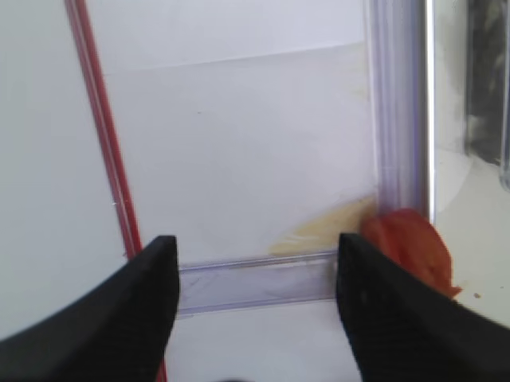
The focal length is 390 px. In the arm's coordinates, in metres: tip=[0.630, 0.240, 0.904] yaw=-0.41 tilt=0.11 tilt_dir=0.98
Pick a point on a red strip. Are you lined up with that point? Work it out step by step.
Red strip: at (124, 219)
Spot straight below the gripper: (251, 165)
Error right in the image ~ -0.081 m
Error up in the image ~ -0.034 m
Image right, in the arm's axes = (cos(yaw), sin(yaw)) = (cos(-0.41), sin(-0.41)) = (0.917, -0.399)
Image up, in the arm's axes = (-sin(yaw), cos(yaw)) = (0.399, 0.917)
Move = error right * image right + error up * image up = -0.081 * (0.917, -0.399) + (-0.034) * (0.399, 0.917) = (-0.088, 0.001) m
Goal = tip + move = (0.630, 0.240) + (-0.088, 0.001) = (0.542, 0.241) m
Distance to move = sqrt((-0.088)**2 + 0.001**2) = 0.088 m
Lined up (within 0.02 m)? 0.088 >= 0.02, so no
